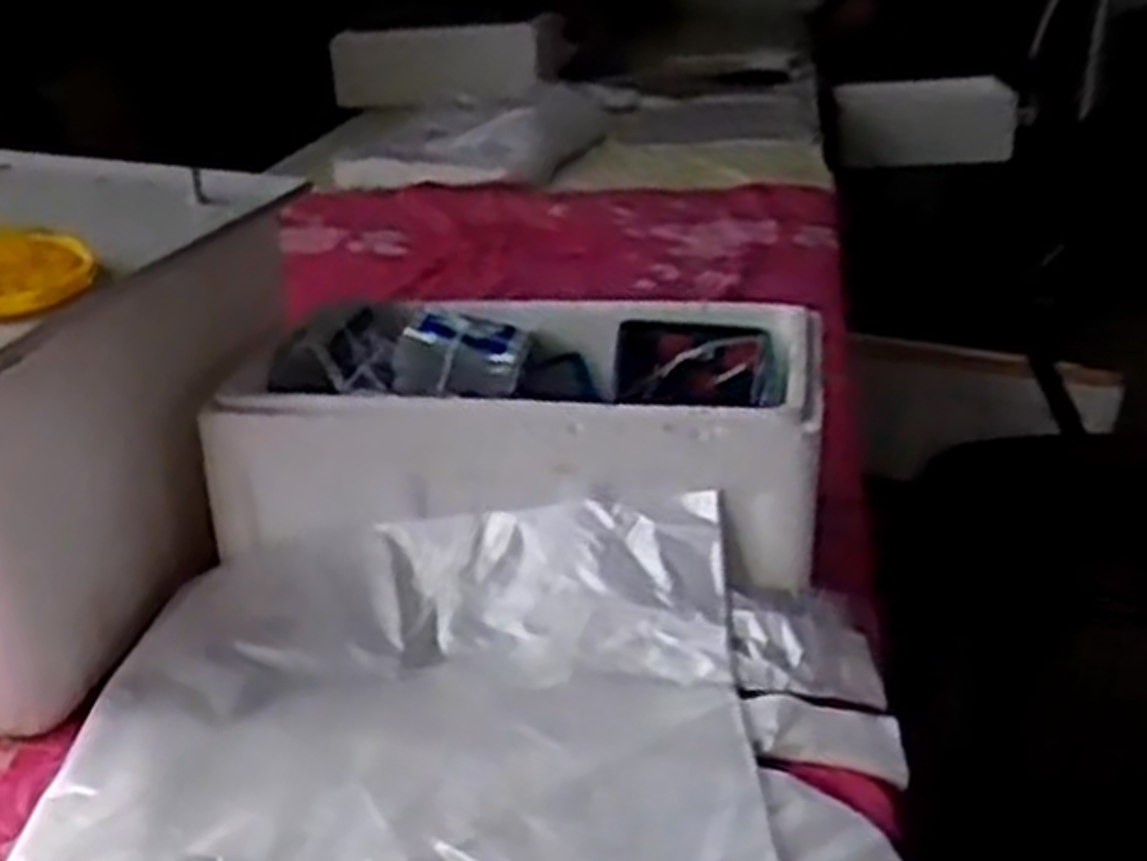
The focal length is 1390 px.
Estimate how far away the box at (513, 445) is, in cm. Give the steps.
Endpoints: (201, 429), (821, 449)
Physical size ≈ 44.6 cm
Size in pixels = √((821 − 201)² + (449 − 429)²) = 620 px
Depth = focal length × physical size ÷ size in pixels = 1390 × 44.6 ÷ 620 = 100.0 cm
